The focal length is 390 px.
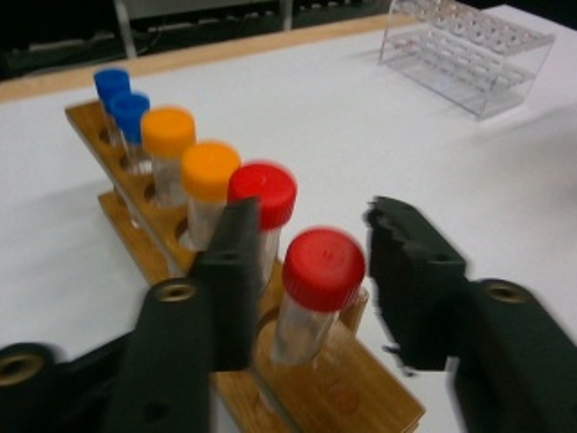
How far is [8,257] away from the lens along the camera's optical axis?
25.6 cm

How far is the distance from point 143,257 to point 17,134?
22.0cm

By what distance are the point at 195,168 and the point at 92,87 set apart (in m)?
0.357

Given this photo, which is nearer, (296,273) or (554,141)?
(296,273)

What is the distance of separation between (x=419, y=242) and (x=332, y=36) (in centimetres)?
59.5

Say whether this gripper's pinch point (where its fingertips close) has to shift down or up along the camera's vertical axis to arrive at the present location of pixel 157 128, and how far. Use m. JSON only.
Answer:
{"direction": "up", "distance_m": 0.043}

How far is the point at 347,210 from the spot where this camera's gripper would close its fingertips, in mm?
197

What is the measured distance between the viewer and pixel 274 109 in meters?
0.407

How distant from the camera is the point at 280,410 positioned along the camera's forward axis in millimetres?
121

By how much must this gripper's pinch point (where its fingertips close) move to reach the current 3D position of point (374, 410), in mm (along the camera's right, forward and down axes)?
(19, 5, 51)

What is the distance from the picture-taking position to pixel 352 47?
0.529 meters

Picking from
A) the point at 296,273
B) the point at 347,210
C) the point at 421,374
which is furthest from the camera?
the point at 347,210

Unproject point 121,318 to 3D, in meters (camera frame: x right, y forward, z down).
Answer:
(-0.099, 0.230, 0.061)

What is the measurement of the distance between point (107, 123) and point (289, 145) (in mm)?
181

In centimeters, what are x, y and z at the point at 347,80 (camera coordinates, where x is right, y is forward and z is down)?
(6.8, 46.1, -16.0)

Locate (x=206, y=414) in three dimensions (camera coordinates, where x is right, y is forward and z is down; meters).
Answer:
(-0.010, 0.046, 0.023)

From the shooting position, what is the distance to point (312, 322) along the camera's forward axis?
4.43 inches

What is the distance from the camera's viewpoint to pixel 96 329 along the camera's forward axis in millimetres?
224

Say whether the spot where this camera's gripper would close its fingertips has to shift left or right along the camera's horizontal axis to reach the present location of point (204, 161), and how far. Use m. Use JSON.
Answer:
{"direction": "left", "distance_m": 0.038}

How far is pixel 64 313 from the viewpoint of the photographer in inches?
9.03

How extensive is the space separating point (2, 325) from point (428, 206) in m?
0.300

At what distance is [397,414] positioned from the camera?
11.8 centimetres

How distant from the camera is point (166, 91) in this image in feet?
1.394

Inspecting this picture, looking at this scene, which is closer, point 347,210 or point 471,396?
point 471,396

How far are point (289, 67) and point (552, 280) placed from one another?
1.172 feet

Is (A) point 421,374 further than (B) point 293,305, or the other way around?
(A) point 421,374

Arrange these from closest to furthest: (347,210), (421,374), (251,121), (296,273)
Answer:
(296,273) < (421,374) < (347,210) < (251,121)
